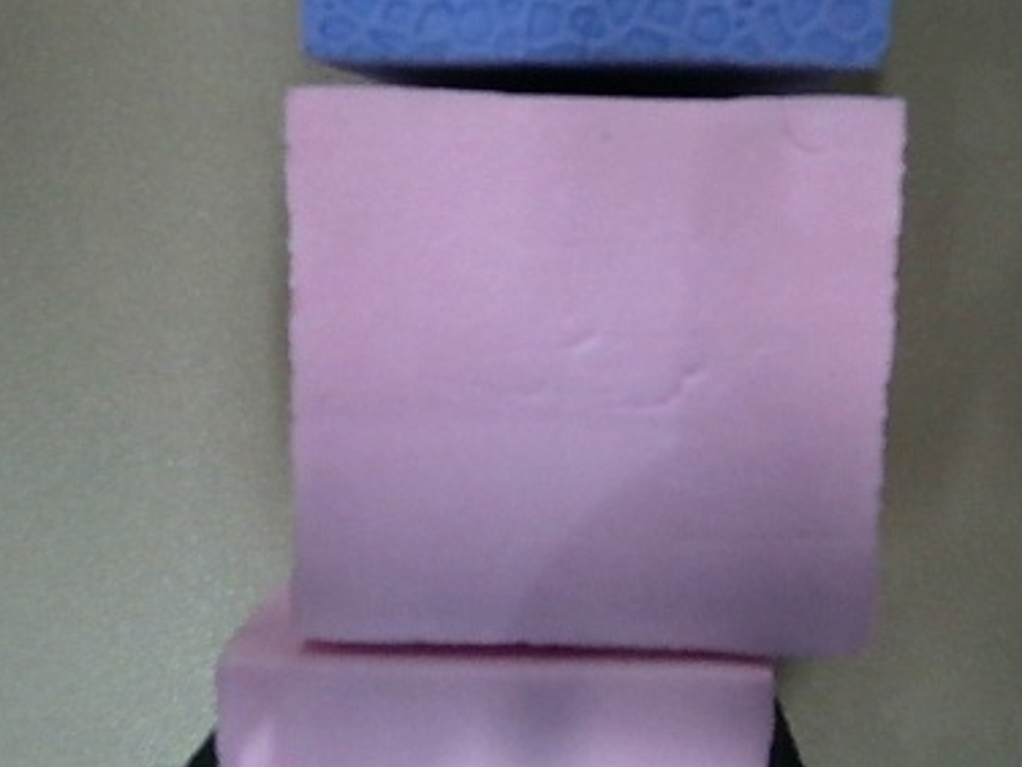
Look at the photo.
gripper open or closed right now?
Can't tell from this view
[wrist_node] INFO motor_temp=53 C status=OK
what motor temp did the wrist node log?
The wrist node logged a motor temp of 53 C.
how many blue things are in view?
There is one blue thing in view.
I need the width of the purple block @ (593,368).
Roughly 61 mm.
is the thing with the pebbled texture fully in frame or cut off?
Cut off by the top edge
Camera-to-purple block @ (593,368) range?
Roughly 108 mm.
